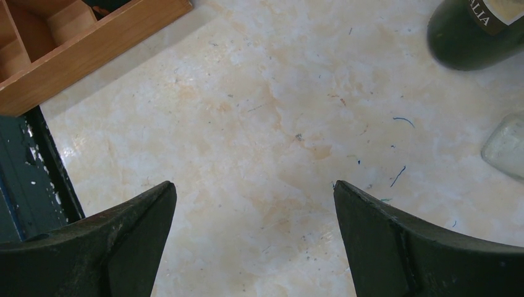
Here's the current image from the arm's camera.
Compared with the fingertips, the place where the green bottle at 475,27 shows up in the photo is higher.
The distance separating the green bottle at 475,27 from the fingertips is 196 millimetres.
